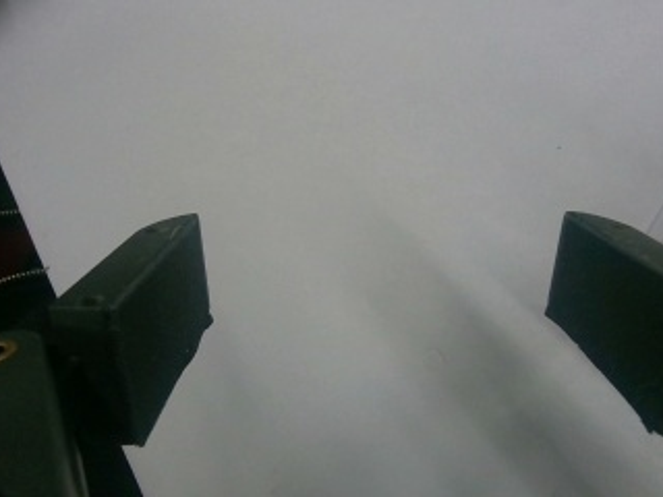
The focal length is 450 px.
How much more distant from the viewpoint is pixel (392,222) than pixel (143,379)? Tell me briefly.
3.7 inches farther.
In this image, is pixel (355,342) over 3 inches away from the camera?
Yes
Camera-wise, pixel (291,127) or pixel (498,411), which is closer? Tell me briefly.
Pixel (498,411) is the nearer one.
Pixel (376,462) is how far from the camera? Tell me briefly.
I'd estimate 5.2 inches.
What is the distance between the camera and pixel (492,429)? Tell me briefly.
Somewhere near 5.0 inches.
